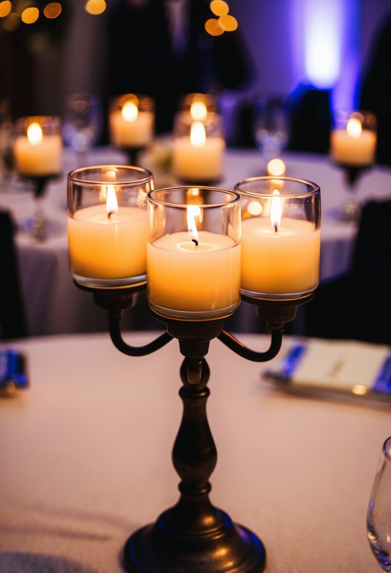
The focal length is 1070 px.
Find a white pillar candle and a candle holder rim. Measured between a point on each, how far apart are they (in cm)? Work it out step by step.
White pillar candle: at (108, 241), depth ≈ 82.5 cm
Candle holder rim: at (199, 187), depth ≈ 79.6 cm
Difference in the image plane ≈ 8.1 cm
Depth difference = 82.5 − 79.6 = 2.9 cm
Straight-line distance = √(difference in the image plane² + depth difference²) = √(8.1² + 2.9²) = 8.6 cm
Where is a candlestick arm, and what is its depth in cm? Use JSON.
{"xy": [135, 349], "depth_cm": 86.1}
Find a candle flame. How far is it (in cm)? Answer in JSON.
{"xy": [276, 209], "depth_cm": 80.9}
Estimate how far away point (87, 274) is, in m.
0.839
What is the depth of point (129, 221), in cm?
83.4
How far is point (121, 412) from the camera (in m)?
1.064
